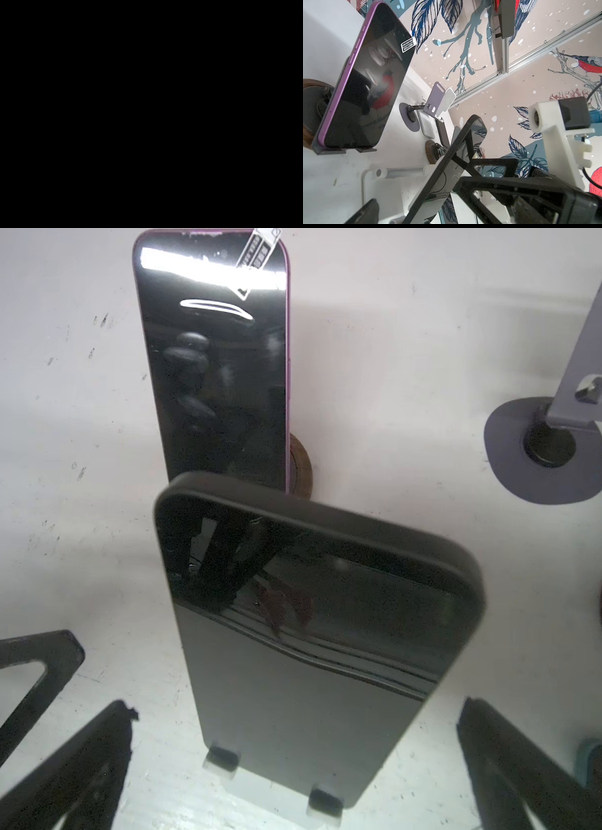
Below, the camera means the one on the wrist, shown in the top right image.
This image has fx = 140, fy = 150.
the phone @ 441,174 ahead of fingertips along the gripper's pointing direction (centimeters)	4.7
